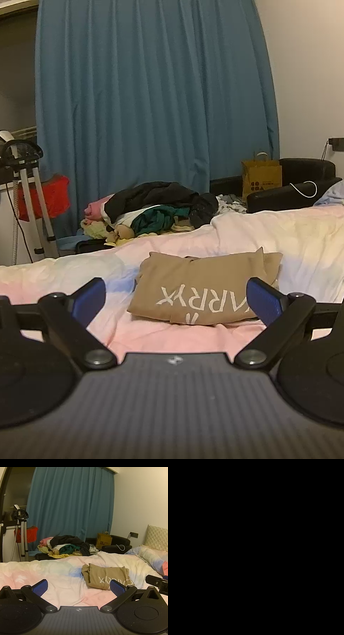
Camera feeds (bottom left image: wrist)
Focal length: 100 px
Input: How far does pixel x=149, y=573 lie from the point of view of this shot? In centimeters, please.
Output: 73.6 cm
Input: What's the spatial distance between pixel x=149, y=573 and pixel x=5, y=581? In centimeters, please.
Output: 111.0 cm
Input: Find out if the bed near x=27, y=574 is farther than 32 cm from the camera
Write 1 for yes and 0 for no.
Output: 1
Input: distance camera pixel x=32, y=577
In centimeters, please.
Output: 49.1 cm
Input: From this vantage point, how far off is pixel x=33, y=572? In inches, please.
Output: 21.1 in
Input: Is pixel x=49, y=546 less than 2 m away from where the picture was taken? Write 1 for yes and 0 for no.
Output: 1
